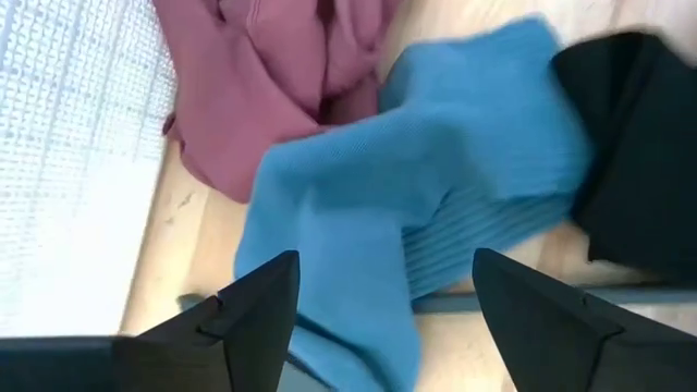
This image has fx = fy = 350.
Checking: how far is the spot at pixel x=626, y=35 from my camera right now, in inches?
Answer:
Approx. 5.2 inches.
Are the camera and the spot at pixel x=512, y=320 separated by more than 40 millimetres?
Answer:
Yes.
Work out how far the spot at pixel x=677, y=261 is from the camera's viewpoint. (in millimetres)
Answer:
Approx. 121 millimetres.
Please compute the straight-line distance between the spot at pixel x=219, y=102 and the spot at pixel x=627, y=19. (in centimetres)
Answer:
Approx. 19.5 centimetres.
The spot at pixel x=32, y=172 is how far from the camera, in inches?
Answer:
Approx. 6.1 inches.
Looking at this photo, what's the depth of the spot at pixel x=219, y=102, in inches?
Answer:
Approx. 7.2 inches.
